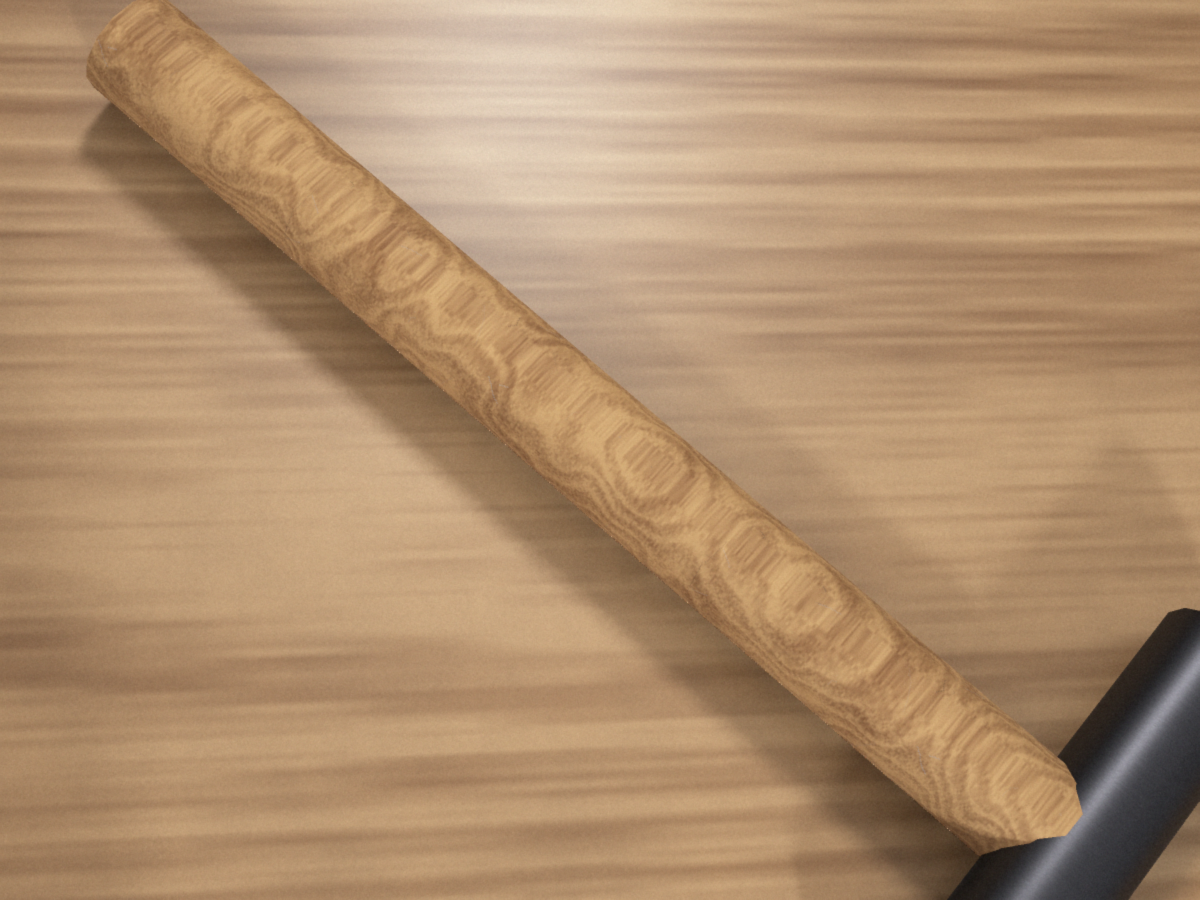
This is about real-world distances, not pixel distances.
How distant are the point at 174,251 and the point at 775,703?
16.1cm

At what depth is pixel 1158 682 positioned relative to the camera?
14.39 inches

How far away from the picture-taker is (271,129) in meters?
0.385

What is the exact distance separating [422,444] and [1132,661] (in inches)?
6.04

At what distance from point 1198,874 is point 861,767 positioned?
7.2 centimetres

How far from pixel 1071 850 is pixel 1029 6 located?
21.4 cm

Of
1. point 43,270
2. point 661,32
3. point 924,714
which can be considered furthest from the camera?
point 661,32

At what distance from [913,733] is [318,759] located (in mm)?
116

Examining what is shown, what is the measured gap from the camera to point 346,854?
356 millimetres

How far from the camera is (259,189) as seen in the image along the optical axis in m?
0.384

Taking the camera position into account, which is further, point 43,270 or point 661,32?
point 661,32

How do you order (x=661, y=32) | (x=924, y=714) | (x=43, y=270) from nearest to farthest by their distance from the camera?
(x=924, y=714) → (x=43, y=270) → (x=661, y=32)

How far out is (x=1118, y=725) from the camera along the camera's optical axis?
362mm

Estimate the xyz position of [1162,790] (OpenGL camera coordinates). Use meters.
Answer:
(0.108, -0.065, -0.355)

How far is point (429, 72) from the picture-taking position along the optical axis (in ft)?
1.393

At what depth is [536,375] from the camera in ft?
1.218

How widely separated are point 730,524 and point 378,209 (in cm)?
9.8

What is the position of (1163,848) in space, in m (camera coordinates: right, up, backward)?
(0.109, -0.077, -0.357)

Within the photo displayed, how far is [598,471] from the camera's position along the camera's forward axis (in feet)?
1.207

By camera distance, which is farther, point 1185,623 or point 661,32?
point 661,32

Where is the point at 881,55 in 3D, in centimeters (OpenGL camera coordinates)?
(6.8, 9.5, -44.3)

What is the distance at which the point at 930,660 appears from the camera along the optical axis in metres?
0.362
